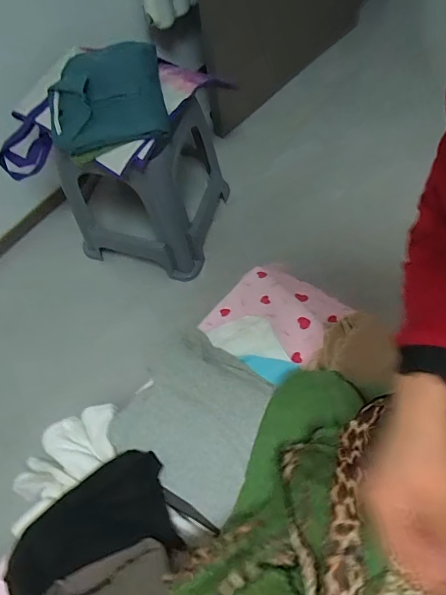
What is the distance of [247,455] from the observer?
0.576 m

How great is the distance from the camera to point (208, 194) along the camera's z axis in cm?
139.0

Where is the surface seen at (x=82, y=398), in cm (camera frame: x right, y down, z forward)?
(-44.0, 31.7, 138.5)

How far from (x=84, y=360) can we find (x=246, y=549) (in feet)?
3.391

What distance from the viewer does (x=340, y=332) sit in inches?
27.58

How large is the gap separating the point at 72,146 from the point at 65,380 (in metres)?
0.735

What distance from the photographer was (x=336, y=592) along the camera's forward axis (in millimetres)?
370

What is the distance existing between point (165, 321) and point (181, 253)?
270 millimetres

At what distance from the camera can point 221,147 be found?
1.463 meters

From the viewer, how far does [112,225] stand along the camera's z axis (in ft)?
4.007

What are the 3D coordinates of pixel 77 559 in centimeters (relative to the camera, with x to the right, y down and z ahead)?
(-18.8, 33.8, 57.3)

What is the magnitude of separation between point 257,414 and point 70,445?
300 millimetres

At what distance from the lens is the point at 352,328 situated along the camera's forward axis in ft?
2.297

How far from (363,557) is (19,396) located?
1201mm

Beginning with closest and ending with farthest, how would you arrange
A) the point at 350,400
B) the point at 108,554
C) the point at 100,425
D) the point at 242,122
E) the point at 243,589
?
1. the point at 243,589
2. the point at 350,400
3. the point at 108,554
4. the point at 100,425
5. the point at 242,122

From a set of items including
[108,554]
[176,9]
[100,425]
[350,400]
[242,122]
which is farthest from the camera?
[242,122]

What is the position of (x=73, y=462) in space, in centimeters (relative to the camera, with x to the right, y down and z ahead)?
(-22.3, 24.7, 66.2)

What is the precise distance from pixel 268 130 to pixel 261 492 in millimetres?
1292

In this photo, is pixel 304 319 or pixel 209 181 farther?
pixel 209 181

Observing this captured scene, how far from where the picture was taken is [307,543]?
0.410 meters

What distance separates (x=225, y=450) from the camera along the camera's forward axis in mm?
585

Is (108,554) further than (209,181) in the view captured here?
No

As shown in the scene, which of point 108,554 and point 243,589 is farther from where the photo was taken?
point 108,554
